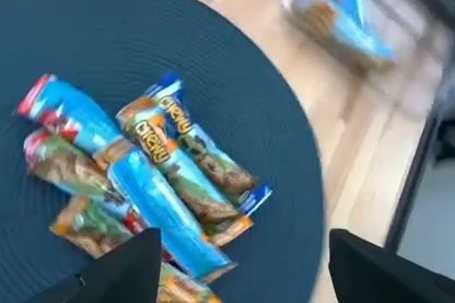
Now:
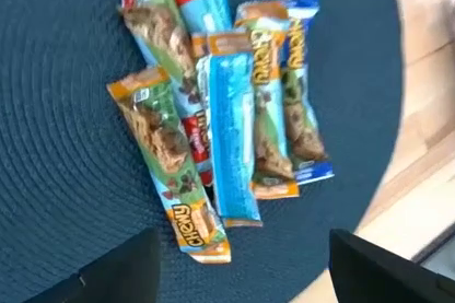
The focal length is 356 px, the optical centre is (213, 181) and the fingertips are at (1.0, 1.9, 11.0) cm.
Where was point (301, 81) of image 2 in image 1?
[198, 138]
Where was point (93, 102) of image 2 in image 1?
[45, 247]
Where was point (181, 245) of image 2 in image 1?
out of view
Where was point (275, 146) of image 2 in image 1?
[206, 198]
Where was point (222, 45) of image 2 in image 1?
[115, 153]
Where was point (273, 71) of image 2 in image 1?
[168, 146]
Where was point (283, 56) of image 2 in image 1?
[173, 128]
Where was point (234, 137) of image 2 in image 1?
[164, 212]
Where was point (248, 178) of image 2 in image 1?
[199, 235]
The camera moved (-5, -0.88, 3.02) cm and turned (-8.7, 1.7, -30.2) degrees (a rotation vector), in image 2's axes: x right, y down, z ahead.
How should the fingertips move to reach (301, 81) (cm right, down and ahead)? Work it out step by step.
Match in image 1: (198, 138)
Lens distortion: small
Corrected for the turn = (198, 138) rotated by (8.7, -1.7, 30.2) degrees = (226, 80)
Shift in x = 226 - 301 = -75 px
Pixels from centre = 226 - 213 = 13 px
Depth = (focal length * move right - pixels from centre * move ahead) / shift = (356 * (-5) - 13 * 3.02) / (-75) = (-1780 - 39.26) / (-75) = -1819.26 / (-75) = 24.3 cm
Right of the camera = (x - centre x) * depth / focal length = (301 - 213) * 24.3 / 356 = 6.0 cm
Down from the camera = (y - centre y) * depth / focal length = (81 - 181) * 24.3 / 356 = -6.8 cm
From the fingertips = (right, down, depth) - fingertips = (6.0, -6.8, 24.3) - (1.0, 1.9, 11.0) = (5.0, -8.7, 13.3) cm
Between the fingers? no
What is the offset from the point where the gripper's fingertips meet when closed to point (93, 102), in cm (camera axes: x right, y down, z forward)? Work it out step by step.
Match in image 1: (45, 247)
Lens distortion: small
Corrected for the turn = (45, 247) rotated by (8.7, -1.7, 30.2) degrees = (35, 98)
Shift in x = 35 - 93 = -58 px
Pixels from centre = 35 - 213 = -178 px
Depth = (focal length * move right - pixels from centre * move ahead) / shift = (356 * (-5) - (-178) * 3.02) / (-58) = (-1780 - (-537.56)) / (-58) = -1242.44 / (-58) = 21.4 cm
Right of the camera = (x - centre x) * depth / focal length = (93 - 213) * 21.4 / 356 = -7.2 cm
Down from the camera = (y - centre y) * depth / focal length = (102 - 181) * 21.4 / 356 = -4.7 cm
From the fingertips = (right, down, depth) - fingertips = (-7.2, -4.7, 21.4) - (1.0, 1.9, 11.0) = (-8.2, -6.6, 10.4) cm
Between the fingers? no
